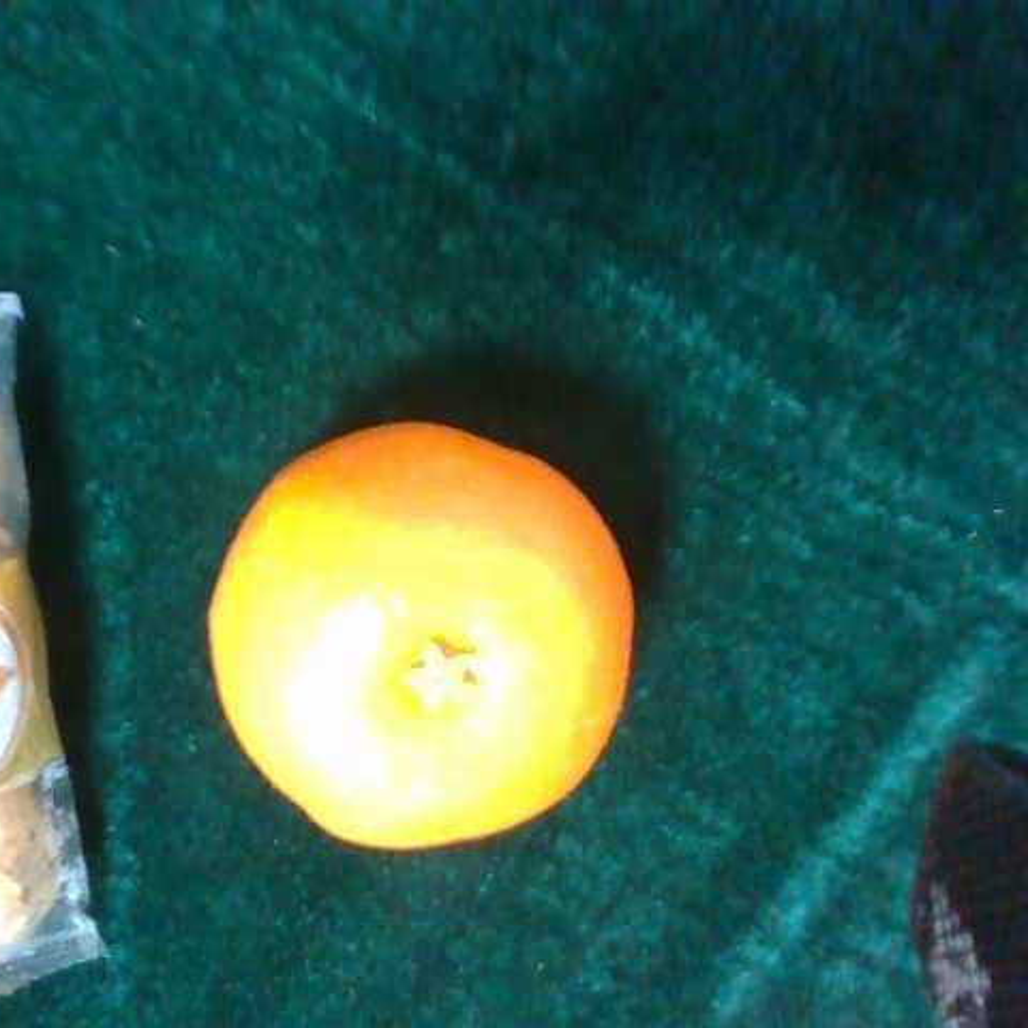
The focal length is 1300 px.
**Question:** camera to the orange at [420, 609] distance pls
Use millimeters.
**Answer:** 203 millimeters

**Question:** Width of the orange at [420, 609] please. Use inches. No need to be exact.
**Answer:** 3 inches

